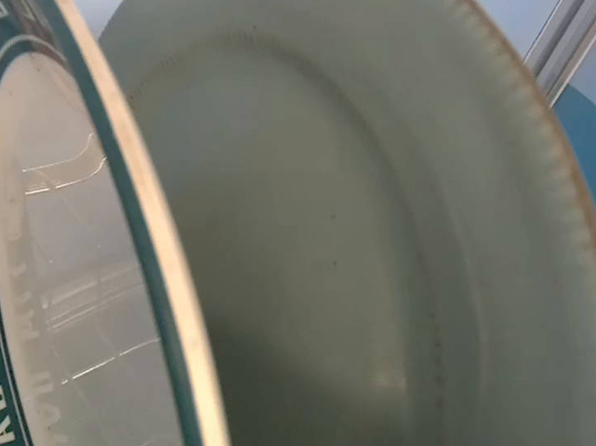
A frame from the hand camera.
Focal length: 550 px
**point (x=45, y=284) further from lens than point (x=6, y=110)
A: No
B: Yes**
B

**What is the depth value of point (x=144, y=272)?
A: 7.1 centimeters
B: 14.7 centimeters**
A

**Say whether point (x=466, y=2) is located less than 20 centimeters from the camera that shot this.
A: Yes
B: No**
A

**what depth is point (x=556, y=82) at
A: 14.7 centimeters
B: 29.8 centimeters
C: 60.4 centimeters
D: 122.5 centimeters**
C

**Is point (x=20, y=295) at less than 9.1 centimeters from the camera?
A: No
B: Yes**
A

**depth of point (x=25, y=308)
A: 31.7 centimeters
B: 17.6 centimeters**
B

